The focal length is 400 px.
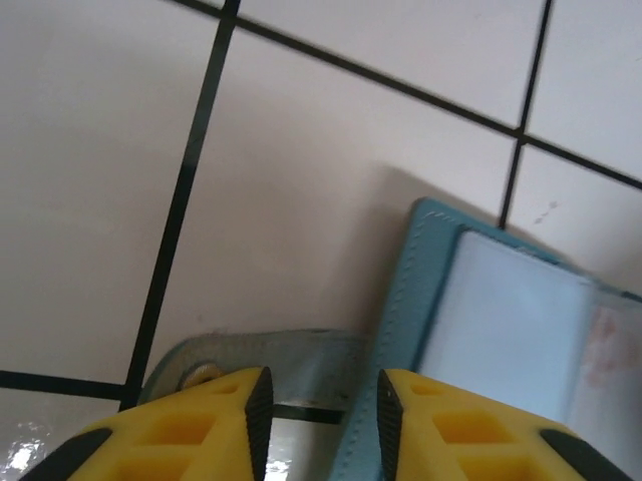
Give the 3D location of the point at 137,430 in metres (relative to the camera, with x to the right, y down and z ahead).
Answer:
(-0.030, 0.031, 0.064)

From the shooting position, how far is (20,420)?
0.092 metres

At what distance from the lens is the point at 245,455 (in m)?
0.068

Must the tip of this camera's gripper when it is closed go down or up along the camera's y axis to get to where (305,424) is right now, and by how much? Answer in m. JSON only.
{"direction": "down", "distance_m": 0.018}

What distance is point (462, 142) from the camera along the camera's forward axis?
127 mm

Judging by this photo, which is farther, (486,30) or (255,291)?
(486,30)

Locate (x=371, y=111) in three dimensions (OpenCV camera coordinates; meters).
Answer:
(0.015, -0.039, 0.117)

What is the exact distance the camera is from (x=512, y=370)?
4.69 inches

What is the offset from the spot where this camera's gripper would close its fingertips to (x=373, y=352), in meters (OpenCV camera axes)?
(0.013, -0.006, 0.008)

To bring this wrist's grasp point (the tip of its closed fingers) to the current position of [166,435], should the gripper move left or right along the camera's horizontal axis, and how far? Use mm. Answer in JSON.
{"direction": "left", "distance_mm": 29}

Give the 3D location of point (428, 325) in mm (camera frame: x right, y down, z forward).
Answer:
(29, 22, 105)

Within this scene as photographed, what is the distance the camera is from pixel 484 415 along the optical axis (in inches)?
2.71

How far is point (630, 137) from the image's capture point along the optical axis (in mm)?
149

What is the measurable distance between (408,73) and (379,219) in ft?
0.150

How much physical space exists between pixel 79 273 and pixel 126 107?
0.042m

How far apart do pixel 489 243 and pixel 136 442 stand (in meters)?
0.097

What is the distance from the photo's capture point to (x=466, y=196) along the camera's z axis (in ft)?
0.418

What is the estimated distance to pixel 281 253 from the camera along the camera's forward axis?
109 mm

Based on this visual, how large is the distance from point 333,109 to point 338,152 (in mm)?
12

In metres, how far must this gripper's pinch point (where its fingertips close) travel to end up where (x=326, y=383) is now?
0.021

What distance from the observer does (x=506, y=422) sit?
0.065 m

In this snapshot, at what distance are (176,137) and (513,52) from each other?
11.3cm

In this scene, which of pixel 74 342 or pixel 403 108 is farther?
pixel 403 108

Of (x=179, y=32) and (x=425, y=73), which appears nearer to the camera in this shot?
(x=179, y=32)

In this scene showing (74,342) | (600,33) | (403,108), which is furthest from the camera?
(600,33)

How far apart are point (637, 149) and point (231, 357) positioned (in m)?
0.166

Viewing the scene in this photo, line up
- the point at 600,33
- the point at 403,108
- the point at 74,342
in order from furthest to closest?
the point at 600,33
the point at 403,108
the point at 74,342
